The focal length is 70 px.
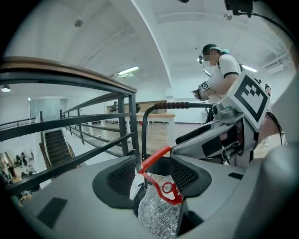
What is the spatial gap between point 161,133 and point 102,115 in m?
2.17

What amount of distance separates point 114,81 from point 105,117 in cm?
22.9

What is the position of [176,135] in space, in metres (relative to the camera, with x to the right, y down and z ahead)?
(0.864, 0.502, 2.139)

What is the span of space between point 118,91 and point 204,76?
4.57m

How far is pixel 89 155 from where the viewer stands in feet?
0.87

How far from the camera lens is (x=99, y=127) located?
2.941 ft

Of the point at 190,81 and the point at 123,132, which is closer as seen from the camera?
the point at 123,132

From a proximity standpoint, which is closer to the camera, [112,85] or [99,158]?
[112,85]

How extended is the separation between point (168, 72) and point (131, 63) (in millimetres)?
2057

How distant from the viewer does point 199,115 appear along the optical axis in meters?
3.46

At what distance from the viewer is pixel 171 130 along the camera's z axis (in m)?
0.73

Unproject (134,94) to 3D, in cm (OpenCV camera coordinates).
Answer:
(-14.3, -23.1, 62.7)

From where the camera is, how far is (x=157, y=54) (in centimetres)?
133.6

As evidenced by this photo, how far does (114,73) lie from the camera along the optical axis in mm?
3819

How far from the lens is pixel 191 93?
134.19 inches

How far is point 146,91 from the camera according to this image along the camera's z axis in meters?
4.38

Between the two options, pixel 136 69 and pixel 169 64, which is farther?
pixel 136 69
